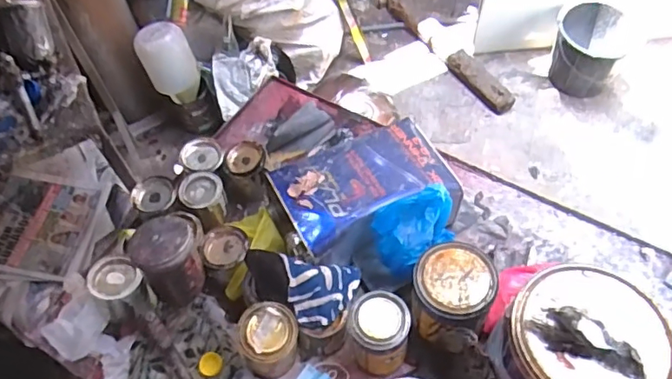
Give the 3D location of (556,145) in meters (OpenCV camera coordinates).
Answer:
(0.764, -0.152, 1.880)

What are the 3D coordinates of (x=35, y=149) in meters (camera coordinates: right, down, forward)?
(-0.541, -0.073, 0.978)

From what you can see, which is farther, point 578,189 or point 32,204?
point 578,189

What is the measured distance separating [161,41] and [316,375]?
4.193 ft

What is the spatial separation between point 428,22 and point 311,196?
1.58m

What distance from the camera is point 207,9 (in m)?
1.78

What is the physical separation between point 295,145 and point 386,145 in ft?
0.66

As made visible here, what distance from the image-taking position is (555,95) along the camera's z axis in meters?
1.98

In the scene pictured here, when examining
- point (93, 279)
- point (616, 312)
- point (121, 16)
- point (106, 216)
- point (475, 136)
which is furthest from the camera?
point (475, 136)

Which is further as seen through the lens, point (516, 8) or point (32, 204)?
point (516, 8)

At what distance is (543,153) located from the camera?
1.85m

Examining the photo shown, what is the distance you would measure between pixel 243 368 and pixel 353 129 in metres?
0.47

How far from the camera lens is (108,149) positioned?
3.499 feet

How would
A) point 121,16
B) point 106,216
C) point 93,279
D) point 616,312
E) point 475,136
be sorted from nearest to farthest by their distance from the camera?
point 616,312
point 93,279
point 106,216
point 121,16
point 475,136

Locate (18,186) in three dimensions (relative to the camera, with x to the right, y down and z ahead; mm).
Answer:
(-865, -8, 1482)

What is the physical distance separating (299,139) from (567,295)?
0.54 meters

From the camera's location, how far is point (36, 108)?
1.01 meters

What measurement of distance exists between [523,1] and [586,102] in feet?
1.40

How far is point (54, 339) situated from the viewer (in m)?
0.79

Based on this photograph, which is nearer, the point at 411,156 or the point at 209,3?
the point at 411,156

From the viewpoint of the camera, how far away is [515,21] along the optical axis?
78.59 inches

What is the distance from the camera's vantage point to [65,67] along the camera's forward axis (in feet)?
3.64

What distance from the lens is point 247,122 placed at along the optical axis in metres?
1.04
